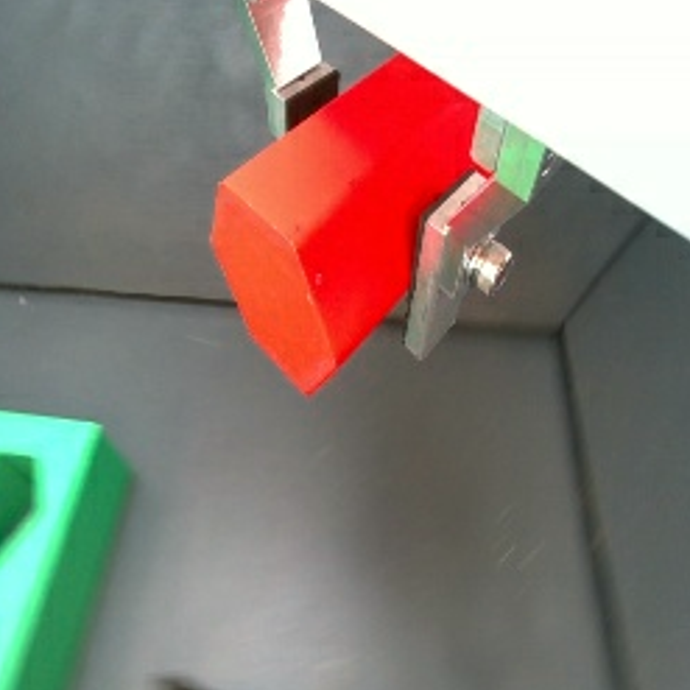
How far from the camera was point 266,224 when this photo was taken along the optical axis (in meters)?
0.104

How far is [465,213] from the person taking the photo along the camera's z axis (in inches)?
4.20

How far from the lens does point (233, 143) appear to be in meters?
0.334

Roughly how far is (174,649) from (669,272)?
355mm

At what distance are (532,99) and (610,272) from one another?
0.295 m

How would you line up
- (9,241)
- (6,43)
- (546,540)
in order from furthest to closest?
1. (9,241)
2. (6,43)
3. (546,540)

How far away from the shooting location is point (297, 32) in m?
0.136

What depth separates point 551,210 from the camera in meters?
0.317

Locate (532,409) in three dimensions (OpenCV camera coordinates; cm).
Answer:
(13.3, 3.4, 31.3)

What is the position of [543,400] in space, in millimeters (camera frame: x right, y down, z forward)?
(143, 30, 316)

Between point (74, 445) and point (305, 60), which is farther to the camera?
point (74, 445)

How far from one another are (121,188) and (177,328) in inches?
3.76

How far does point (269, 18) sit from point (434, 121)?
2.13 inches

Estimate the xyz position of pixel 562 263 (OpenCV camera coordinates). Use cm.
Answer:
(16.0, -4.5, 32.3)

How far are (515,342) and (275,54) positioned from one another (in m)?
0.264

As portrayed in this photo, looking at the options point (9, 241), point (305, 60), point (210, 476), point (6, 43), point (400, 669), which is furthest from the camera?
point (9, 241)

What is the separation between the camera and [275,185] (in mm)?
110

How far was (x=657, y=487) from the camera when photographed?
0.249 metres

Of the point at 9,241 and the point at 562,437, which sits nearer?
the point at 562,437

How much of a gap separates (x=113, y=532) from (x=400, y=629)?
0.187 m

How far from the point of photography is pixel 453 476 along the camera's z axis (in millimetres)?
292

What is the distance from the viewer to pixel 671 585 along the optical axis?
0.229m

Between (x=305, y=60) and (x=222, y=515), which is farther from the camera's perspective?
(x=222, y=515)
